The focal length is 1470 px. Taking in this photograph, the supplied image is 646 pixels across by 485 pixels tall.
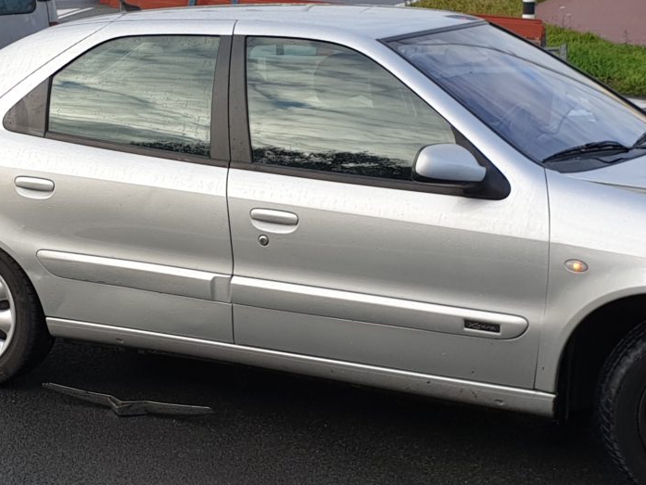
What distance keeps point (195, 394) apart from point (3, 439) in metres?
0.85

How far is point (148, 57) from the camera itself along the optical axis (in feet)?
18.7

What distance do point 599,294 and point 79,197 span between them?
2.03m

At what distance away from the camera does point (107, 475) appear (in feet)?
16.8

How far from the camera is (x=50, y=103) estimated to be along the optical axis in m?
5.85

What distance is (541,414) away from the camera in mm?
4983

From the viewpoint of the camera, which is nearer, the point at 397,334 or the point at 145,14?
the point at 397,334

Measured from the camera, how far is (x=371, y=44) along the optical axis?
5.33m

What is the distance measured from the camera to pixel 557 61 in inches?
244

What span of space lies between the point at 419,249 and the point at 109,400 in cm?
157

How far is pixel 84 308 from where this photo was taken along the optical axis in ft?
18.7

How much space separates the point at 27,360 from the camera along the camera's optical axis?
19.4 feet

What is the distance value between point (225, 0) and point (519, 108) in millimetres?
5732

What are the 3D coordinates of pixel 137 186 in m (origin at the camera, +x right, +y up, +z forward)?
(-0.70, 0.21, 5.50)

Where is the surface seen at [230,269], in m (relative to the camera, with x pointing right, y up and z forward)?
(-0.34, -0.10, 5.35)

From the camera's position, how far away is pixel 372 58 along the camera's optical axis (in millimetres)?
5280

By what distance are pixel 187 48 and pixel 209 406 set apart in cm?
141

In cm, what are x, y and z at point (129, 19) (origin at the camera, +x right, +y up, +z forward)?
(-78, 90, 589)

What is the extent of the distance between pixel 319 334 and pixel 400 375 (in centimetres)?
32
